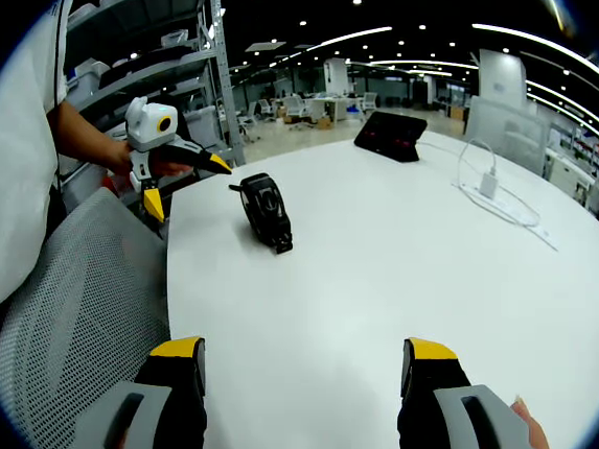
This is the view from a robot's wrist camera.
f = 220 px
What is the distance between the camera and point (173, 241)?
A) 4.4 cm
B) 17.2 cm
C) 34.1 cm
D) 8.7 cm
C

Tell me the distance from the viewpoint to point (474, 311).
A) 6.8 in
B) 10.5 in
A

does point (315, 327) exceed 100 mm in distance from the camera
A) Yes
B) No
A

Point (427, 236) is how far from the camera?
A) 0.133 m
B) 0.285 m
B

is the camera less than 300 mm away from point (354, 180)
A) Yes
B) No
B

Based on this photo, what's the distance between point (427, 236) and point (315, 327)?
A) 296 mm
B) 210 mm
B

